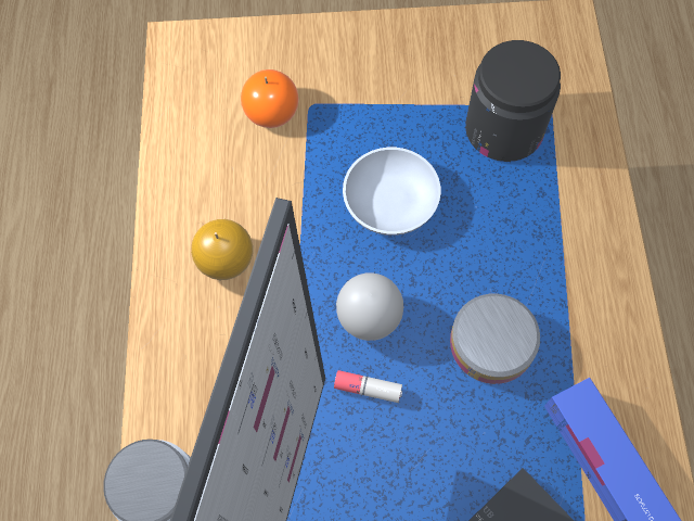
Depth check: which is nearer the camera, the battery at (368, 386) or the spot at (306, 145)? The battery at (368, 386)
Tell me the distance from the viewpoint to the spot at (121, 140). Roughly 179.5cm
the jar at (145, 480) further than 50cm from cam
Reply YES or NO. YES
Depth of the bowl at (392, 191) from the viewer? Roughly 88.8cm
